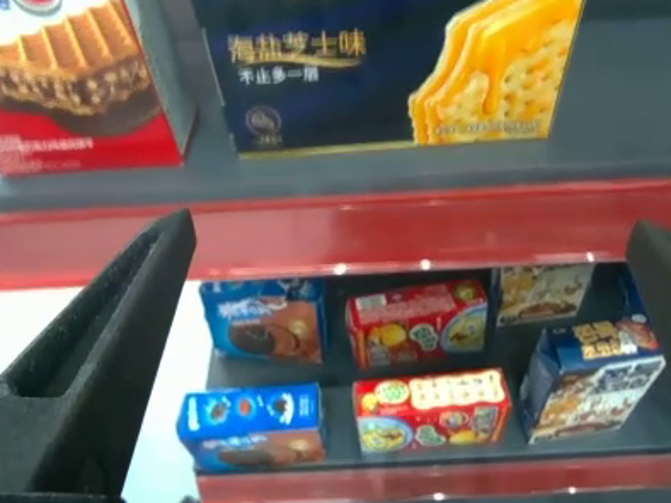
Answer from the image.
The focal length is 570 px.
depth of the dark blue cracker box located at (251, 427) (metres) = 0.490
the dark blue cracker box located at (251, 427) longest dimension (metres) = 0.126
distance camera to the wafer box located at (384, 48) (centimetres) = 22.7
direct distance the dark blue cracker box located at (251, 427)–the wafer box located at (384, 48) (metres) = 0.364
